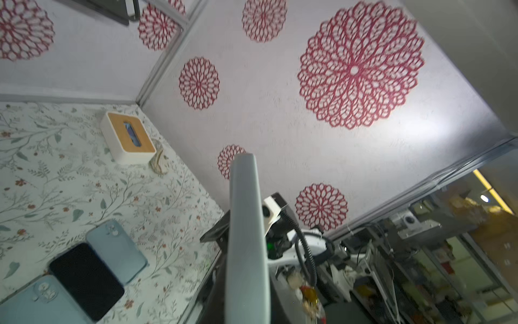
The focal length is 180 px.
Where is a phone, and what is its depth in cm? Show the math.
Location: (78, 268)
Edge pixels: (64, 252), (111, 307)
Span in the image = √((111 − 64)² + (307 − 252)²) = 72 px
Physical span ≈ 14.7 cm
Distance from the camera = focal length × physical span / span in the image = 180 × 14.7 / 72 = 36.8 cm
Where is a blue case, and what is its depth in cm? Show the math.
Location: (108, 240)
Edge pixels: (98, 226), (136, 274)
Span in the image = √((136 − 98)² + (274 − 226)²) = 61 px
Physical span ≈ 14.9 cm
Distance from the camera = focal length × physical span / span in the image = 180 × 14.9 / 61 = 44.0 cm
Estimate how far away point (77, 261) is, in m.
0.39
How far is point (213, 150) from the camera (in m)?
0.88
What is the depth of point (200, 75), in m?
0.81
